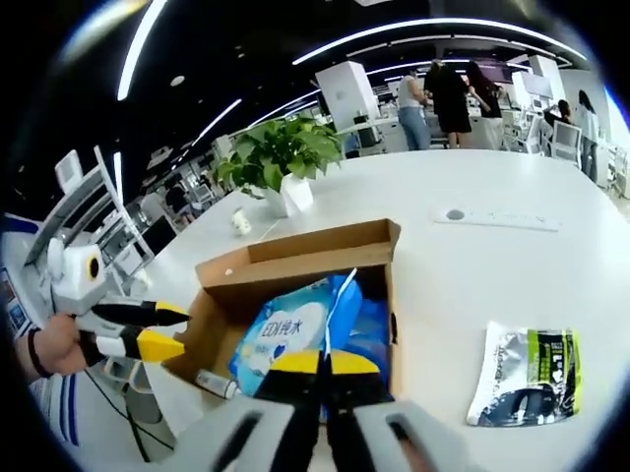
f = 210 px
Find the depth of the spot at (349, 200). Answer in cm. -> 59 centimeters
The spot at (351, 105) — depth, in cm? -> 433 centimeters
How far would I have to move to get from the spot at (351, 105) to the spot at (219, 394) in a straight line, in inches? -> 229 inches
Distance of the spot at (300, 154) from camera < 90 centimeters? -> Yes
